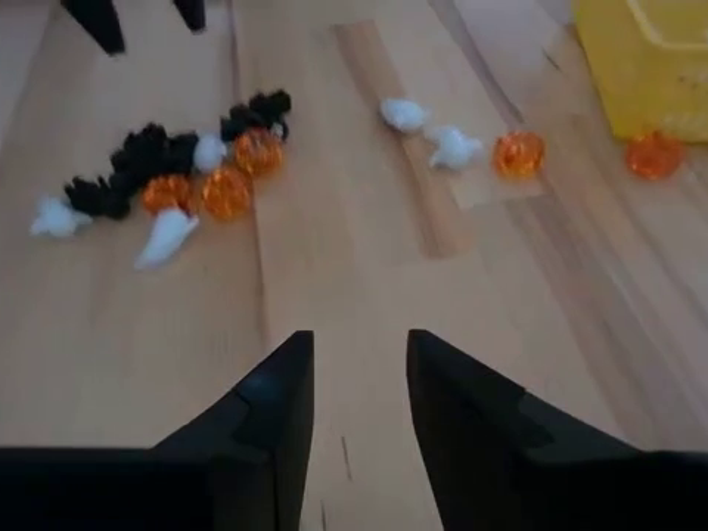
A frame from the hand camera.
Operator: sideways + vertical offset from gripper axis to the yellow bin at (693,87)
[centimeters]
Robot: right: 15.1, up: 5.6
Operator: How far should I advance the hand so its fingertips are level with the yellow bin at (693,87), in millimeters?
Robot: 120
